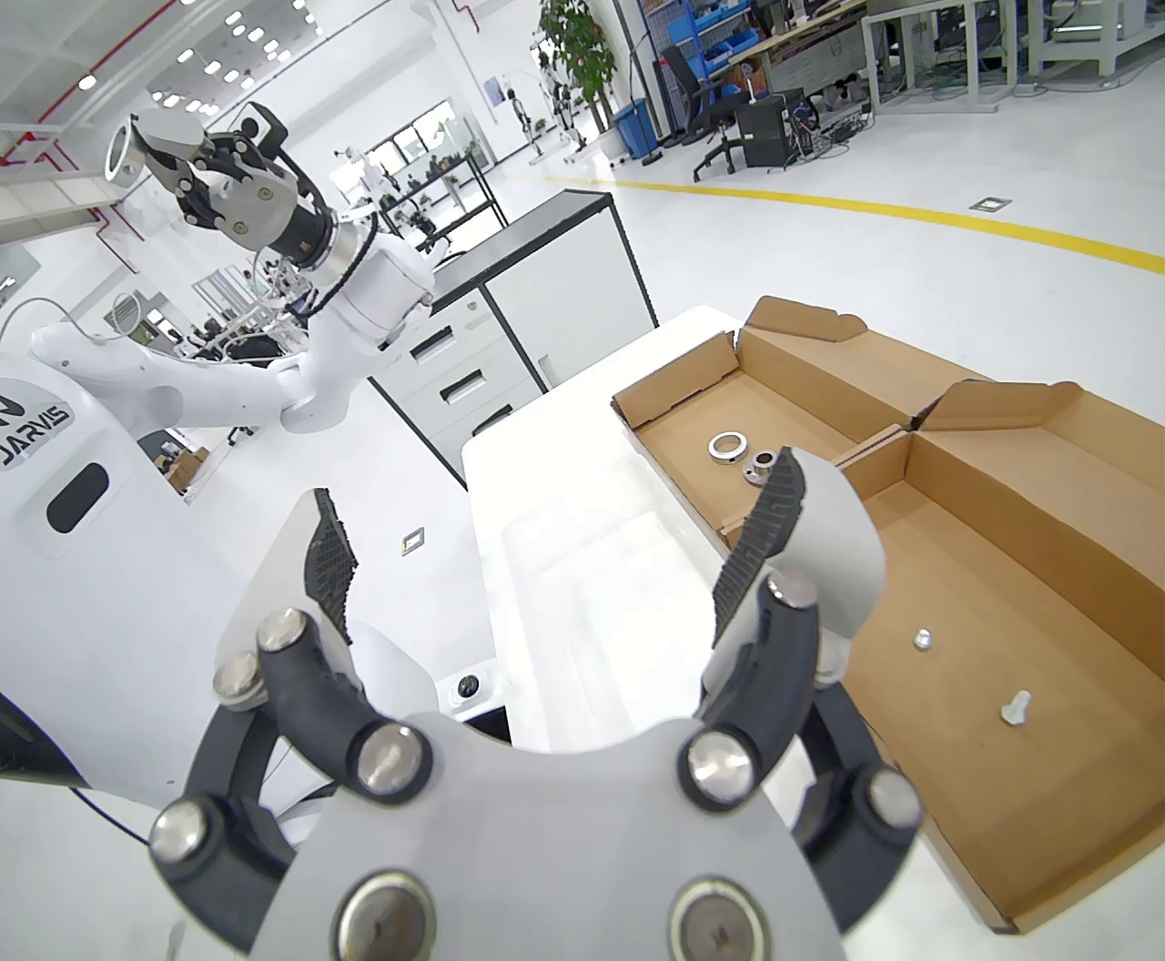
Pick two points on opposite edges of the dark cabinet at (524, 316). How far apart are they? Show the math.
Actual span ≈ 71.4 cm
Endpoints: (401, 415), (626, 235)
Span in pixels = sqrt((626 - 401)^2 + (415 - 235)^2) = 288 px
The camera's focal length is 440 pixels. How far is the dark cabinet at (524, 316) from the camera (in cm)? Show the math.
Depth = focal length * actual span / span in pixels = 440 * 71.4 / 288 = 109.1 cm
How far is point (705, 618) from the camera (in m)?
0.448
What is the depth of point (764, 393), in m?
0.634
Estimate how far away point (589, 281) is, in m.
1.064
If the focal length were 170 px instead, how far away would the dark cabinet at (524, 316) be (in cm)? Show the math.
Depth = focal length * actual span / span in pixels = 170 * 71.4 / 288 = 42.1 cm
